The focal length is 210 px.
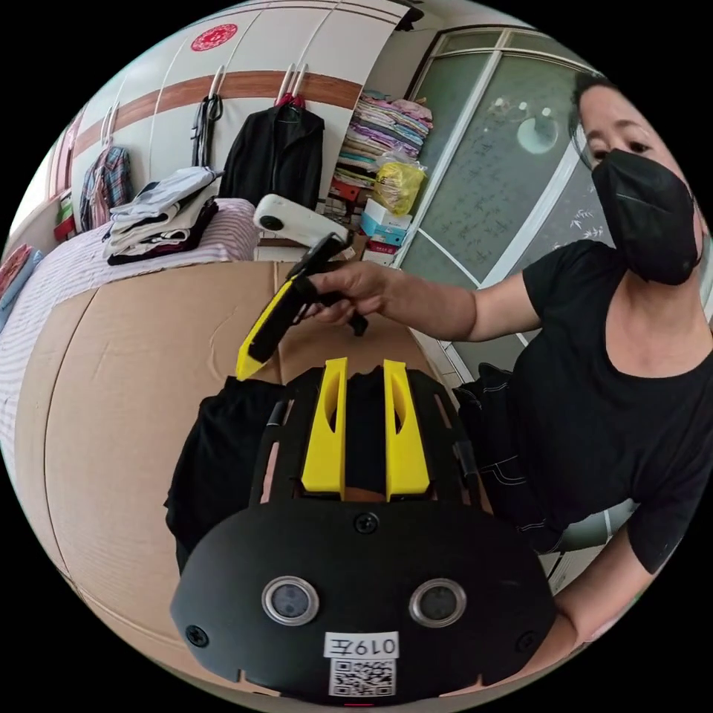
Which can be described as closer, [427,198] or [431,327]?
[431,327]

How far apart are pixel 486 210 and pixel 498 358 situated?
1.14m

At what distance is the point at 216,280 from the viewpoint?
1.392 feet

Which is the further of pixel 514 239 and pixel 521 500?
pixel 514 239

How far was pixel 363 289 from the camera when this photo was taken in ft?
0.86

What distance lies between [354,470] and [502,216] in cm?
177.4

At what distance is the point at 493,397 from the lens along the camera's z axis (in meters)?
0.46

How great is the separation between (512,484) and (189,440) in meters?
0.59

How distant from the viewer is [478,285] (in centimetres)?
140.0

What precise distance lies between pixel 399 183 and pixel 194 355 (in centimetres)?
210.3

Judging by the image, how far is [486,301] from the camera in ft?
1.19

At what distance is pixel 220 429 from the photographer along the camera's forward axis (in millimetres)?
225

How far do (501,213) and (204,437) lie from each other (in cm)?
189.9

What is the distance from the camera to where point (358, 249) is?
6.691 feet

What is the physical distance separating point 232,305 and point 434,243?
1.95 meters

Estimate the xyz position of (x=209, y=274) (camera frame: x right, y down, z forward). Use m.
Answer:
(-0.387, -0.222, 0.429)

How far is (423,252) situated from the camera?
1906 millimetres

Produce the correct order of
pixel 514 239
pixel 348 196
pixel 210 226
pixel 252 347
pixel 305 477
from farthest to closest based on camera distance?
pixel 348 196, pixel 514 239, pixel 210 226, pixel 252 347, pixel 305 477

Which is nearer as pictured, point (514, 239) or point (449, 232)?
point (514, 239)

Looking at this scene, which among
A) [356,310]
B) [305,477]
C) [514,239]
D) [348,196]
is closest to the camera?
[305,477]

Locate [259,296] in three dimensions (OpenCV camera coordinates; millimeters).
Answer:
(-229, -146, 433)

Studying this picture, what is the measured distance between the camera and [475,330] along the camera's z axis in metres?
0.39

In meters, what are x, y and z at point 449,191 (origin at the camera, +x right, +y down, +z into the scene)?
(0.821, -1.542, 1.433)
